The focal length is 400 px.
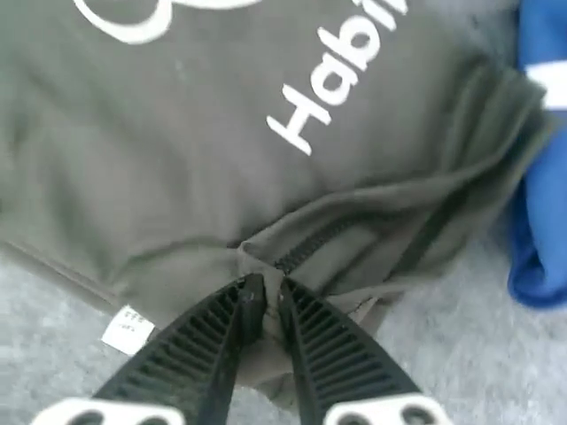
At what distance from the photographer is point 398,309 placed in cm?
17.2

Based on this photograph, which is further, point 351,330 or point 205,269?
point 205,269

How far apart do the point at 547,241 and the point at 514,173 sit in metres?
0.026

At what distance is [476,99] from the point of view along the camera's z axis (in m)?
0.139

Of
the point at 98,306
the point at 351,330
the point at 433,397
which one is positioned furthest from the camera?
the point at 433,397

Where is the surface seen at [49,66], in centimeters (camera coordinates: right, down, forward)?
(-7.5, -4.5, 12.4)

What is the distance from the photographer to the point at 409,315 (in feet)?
0.568

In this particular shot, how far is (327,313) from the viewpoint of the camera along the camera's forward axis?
11.1cm

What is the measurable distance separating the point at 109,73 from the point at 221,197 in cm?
5.2

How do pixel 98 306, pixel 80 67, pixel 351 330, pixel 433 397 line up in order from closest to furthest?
pixel 351 330
pixel 80 67
pixel 98 306
pixel 433 397

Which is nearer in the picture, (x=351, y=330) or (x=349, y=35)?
(x=351, y=330)

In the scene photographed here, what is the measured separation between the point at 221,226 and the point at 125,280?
0.122 ft

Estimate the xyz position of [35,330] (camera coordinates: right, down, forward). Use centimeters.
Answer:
(-9.8, 4.5, 15.4)

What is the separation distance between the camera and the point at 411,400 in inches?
2.94

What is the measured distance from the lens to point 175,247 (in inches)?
5.47

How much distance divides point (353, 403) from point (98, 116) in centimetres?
11.3

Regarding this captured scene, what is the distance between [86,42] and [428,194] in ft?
0.399

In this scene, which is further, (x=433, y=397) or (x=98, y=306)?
(x=433, y=397)

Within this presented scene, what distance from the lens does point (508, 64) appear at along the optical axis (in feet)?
0.486

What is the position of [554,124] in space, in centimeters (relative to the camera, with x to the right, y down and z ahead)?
(8.8, -3.0, 13.4)

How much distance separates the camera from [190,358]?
90 mm

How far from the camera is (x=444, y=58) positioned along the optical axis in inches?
5.62

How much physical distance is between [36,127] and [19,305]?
0.069 metres
